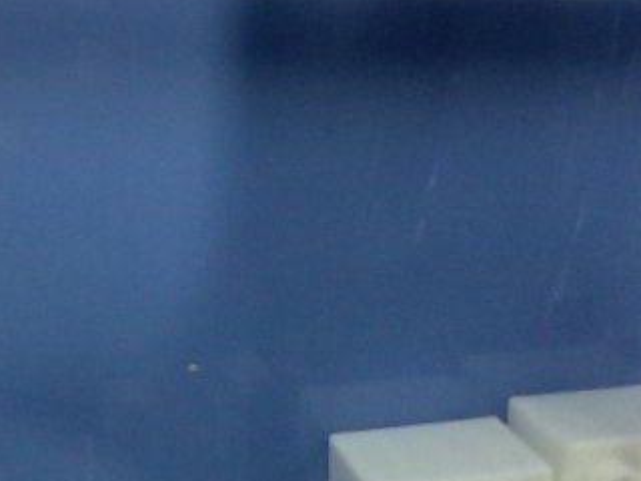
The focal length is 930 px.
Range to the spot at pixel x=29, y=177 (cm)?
13.4 cm
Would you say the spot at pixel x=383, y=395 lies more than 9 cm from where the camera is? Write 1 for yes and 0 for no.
1
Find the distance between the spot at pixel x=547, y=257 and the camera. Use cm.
16.6 cm
